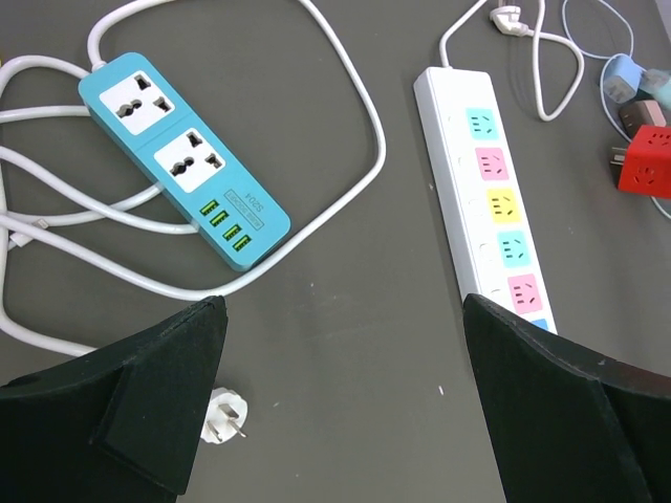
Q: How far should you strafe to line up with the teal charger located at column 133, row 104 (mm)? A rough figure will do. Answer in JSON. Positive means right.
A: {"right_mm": -139}
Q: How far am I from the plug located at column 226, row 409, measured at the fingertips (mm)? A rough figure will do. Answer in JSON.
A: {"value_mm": 151}
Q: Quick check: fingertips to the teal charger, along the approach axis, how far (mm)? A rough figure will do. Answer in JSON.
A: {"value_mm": 163}
